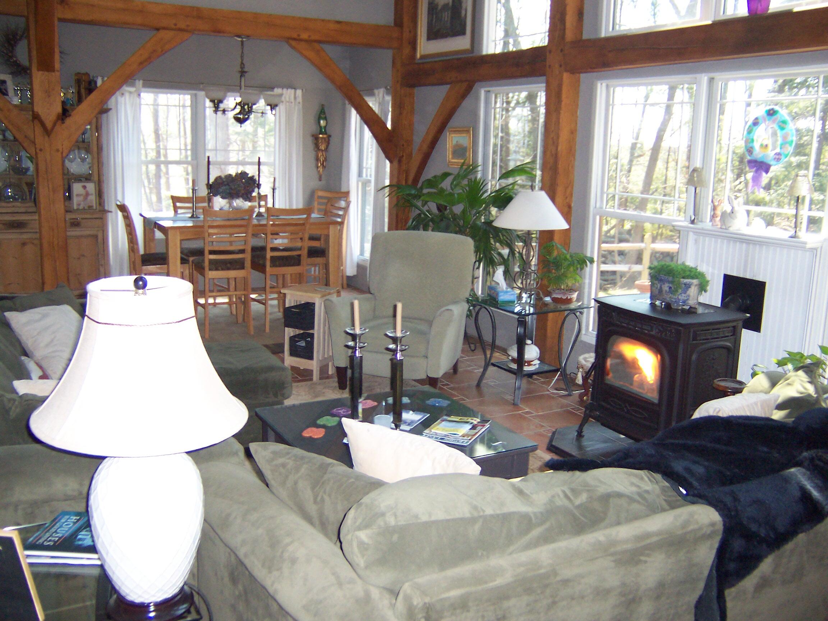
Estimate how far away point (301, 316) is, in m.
5.342
